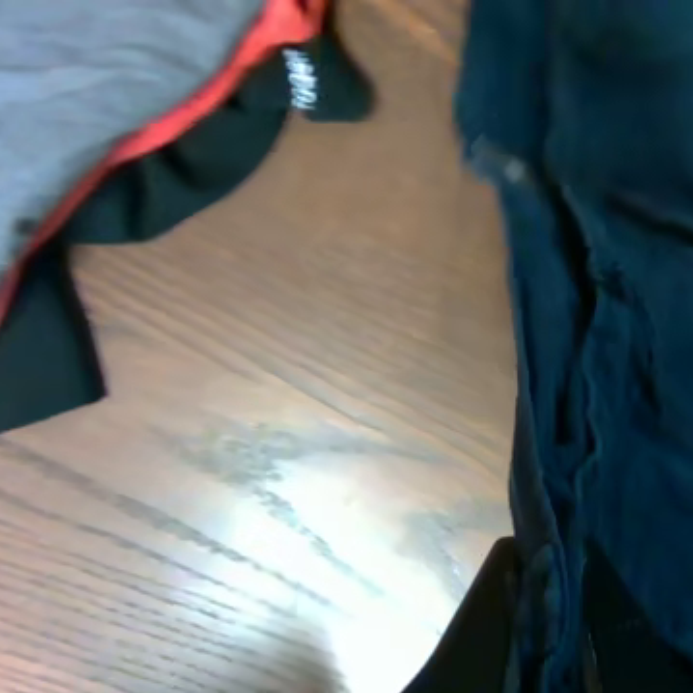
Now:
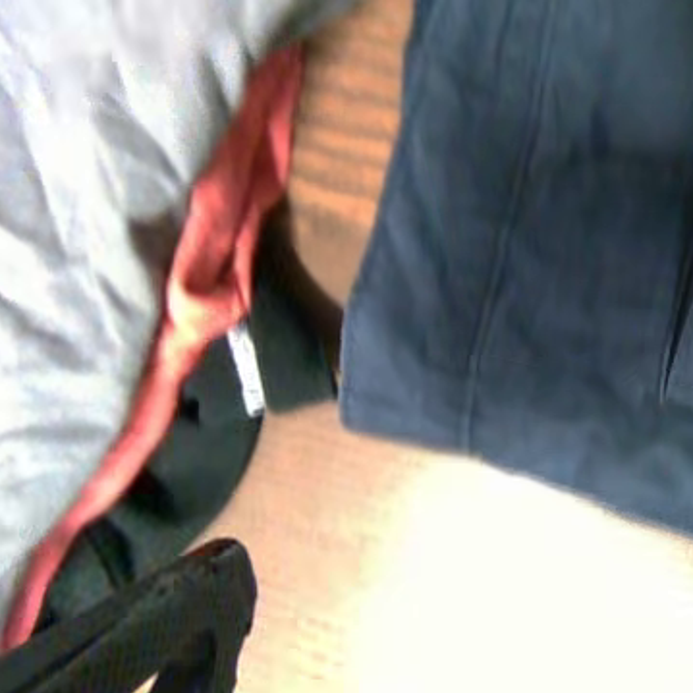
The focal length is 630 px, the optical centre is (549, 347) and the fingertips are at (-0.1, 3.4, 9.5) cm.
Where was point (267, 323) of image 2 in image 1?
[325, 55]
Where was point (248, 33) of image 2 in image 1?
out of view
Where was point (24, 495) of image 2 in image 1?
[129, 92]
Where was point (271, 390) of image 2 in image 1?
[321, 96]
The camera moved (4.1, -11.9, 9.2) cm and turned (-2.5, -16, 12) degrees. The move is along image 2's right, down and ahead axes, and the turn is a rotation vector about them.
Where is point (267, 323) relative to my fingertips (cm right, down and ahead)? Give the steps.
In image 1: (325, 55)
Lens distortion: small
Corrected for the turn = (325, 55) rotated by (2.5, 16, -12) degrees = (451, 75)
Disparity in y = 75 - 323 = -248 px
Pixels from centre = 75 - 347 = -272 px
Depth = (focal length * move down - pixels from centre * move ahead) / disparity = (630 * (-11.9) - (-272) * 9.2) / (-248) = (-7497 - (-2502.4)) / (-248) = -4994.6 / (-248) = 20.1 cm
Right of the camera = (x - centre x) * depth / focal length = (267 - 549) * 20.1 / 630 = -9.0 cm
Down from the camera = (y - centre y) * depth / focal length = (323 - 347) * 20.1 / 630 = -0.8 cm
From the fingertips = (right, down, depth) - fingertips = (-9.0, -0.8, 20.1) - (-0.1, 3.4, 9.5) = (-8.9, -4.2, 10.6) cm
Is that point where the fingertips would close? no
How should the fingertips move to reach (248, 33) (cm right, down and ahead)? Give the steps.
In image 1: out of view, so can't triangulate
Estimated depth ~ 16.9 cm
Right of the camera = (x - centre x) * depth / focal length = (248 - 549) * 16.9 / 630 = -8.1 cm
Down from the camera = (y - centre y) * depth / focal length = (33 - 347) * 16.9 / 630 = -8.4 cm
From the fingertips = (right, down, depth) - fingertips = (-8.1, -8.4, 16.9) - (-0.1, 3.4, 9.5) = (-8.0, -11.8, 7.4) cm
Is that point where the fingertips would close? no
